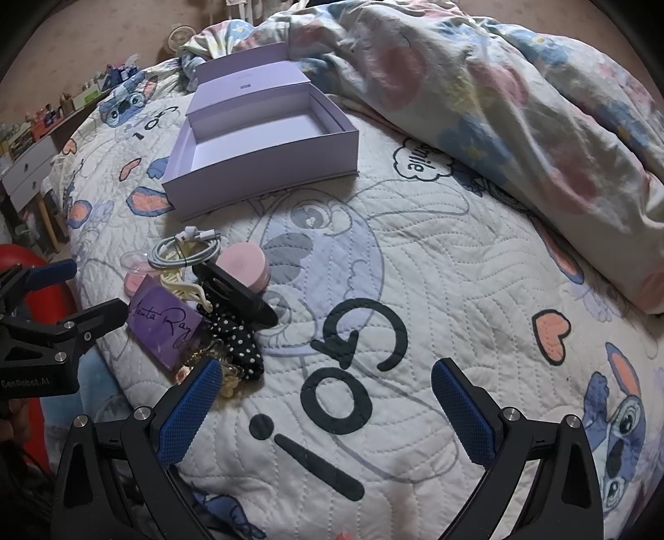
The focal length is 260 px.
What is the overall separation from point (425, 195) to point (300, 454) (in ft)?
0.946

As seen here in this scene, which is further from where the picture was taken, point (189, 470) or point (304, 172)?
point (304, 172)

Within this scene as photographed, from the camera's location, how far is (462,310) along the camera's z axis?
0.674 ft

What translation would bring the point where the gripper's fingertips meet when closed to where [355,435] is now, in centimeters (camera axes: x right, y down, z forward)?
(1.7, 6.6, 2.1)

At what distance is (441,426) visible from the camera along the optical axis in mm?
152

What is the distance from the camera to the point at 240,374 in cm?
15.8

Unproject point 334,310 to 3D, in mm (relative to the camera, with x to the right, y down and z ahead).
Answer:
(6, 21, 211)

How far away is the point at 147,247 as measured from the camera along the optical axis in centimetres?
24.6

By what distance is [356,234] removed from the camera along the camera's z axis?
250 millimetres

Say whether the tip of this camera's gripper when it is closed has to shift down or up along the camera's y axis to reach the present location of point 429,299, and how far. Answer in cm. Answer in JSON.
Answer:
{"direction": "up", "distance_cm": 2.3}

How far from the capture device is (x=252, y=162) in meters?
0.235

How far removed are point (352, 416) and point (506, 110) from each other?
0.394 m

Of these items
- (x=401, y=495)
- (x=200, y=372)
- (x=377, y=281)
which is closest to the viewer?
(x=200, y=372)

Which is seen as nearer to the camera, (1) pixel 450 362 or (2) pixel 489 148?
(1) pixel 450 362

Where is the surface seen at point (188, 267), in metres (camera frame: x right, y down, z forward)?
(-0.141, -0.017, 0.232)

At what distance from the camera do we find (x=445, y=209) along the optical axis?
0.872ft

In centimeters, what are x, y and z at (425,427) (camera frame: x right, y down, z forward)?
(7.0, 10.2, 15.3)

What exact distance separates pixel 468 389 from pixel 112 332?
289 mm

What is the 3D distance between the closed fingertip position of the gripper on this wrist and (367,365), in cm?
6.6

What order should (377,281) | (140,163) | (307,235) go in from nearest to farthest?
(377,281)
(307,235)
(140,163)

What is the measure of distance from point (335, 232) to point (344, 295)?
0.070 m

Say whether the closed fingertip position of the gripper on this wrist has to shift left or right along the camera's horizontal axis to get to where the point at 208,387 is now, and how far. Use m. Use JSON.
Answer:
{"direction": "left", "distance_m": 0.051}

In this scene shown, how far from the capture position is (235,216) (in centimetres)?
26.1

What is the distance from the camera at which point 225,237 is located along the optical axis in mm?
249

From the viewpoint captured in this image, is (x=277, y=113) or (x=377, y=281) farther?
(x=277, y=113)

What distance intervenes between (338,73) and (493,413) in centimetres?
53.5

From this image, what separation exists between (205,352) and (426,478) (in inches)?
7.18
